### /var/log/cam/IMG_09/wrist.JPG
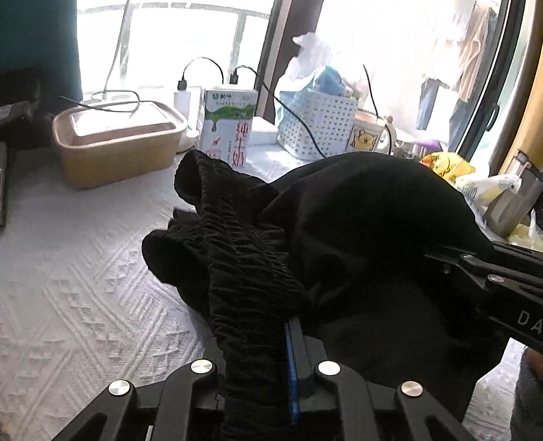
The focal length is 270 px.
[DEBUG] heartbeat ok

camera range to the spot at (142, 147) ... 26.8 centimeters
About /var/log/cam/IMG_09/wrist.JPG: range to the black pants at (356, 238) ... 13.2 centimeters
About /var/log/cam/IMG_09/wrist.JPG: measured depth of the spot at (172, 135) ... 28.5 centimeters
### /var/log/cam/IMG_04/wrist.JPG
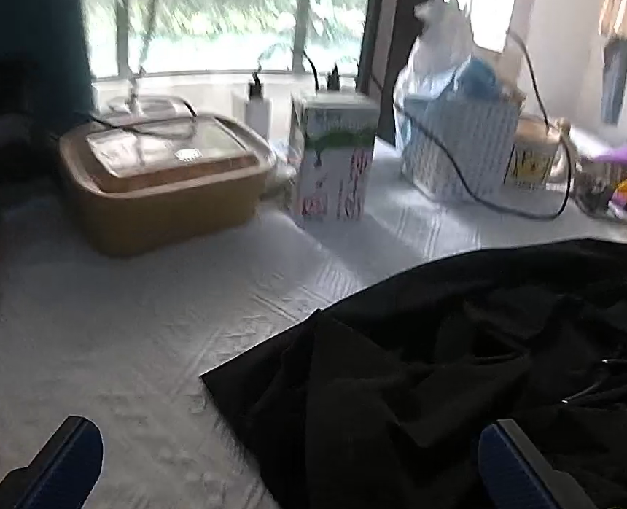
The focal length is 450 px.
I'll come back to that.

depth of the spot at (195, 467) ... 18.8 centimeters
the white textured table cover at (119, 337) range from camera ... 24.9 centimeters
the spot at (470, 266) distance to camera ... 31.0 centimeters
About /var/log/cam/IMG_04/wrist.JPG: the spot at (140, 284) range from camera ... 29.0 centimeters
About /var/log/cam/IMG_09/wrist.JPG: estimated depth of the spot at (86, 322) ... 14.3 centimeters
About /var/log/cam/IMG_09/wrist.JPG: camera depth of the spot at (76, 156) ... 21.4 centimeters
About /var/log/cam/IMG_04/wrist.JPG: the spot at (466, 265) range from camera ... 30.9 centimeters
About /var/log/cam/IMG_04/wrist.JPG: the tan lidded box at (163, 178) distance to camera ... 30.8 centimeters
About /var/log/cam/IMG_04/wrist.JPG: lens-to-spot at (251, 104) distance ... 40.7 centimeters
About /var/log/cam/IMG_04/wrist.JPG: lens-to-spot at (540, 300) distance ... 29.8 centimeters
